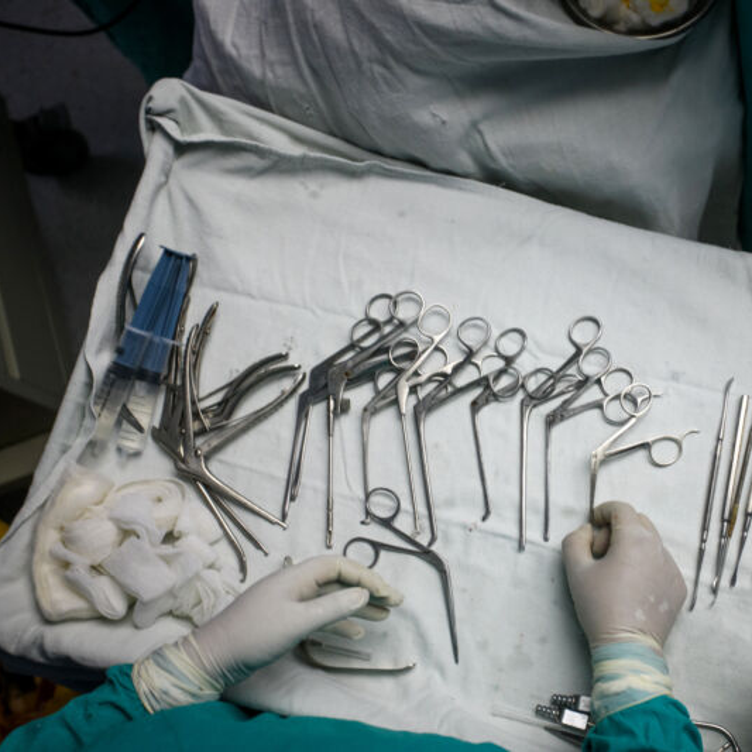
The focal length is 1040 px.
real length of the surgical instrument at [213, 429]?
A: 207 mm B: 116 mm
A
